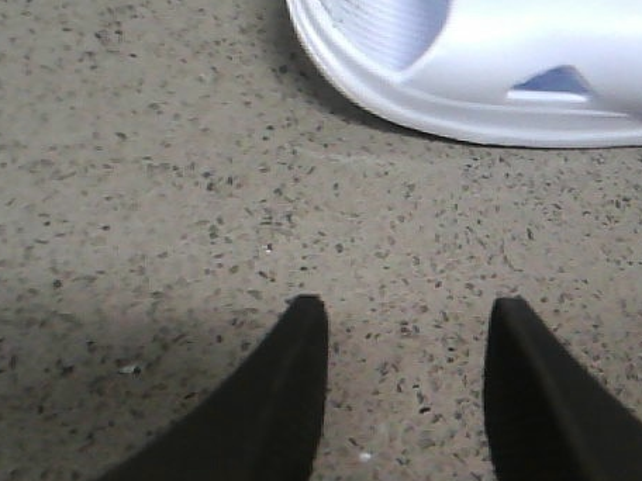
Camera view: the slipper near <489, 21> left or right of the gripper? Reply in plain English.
To grasp the slipper near <489, 21>, the jaws have to slide right.
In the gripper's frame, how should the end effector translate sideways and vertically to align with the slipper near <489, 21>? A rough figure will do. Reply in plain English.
The alignment correction needed for the slipper near <489, 21> in the end effector's frame is 3 centimetres to the right and 3 centimetres up.
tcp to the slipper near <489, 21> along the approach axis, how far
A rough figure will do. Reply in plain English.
To be level with the slipper near <489, 21>, the gripper must still advance 12 centimetres.
